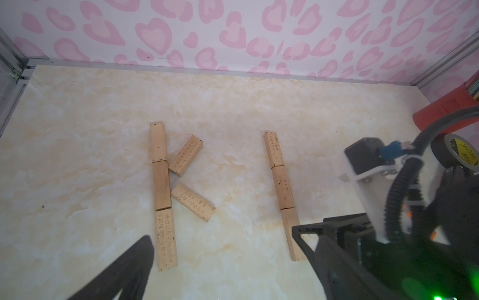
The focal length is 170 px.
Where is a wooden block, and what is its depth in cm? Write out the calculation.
Pixel: (187, 197)
Opposite edges: (174, 187), (211, 215)
Span in the image = √((211 − 174)² + (215 − 187)²) = 46 px
Physical span ≈ 7.4 cm
Depth = focal length × physical span ÷ span in the image = 170 × 7.4 ÷ 46 = 27.3 cm
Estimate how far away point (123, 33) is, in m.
0.361
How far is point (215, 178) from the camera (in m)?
0.313
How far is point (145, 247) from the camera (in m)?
0.088
